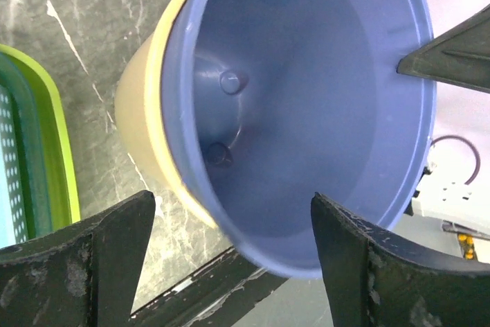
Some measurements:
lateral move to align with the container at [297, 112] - 2.5 inches to the right
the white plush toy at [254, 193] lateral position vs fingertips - not in this picture
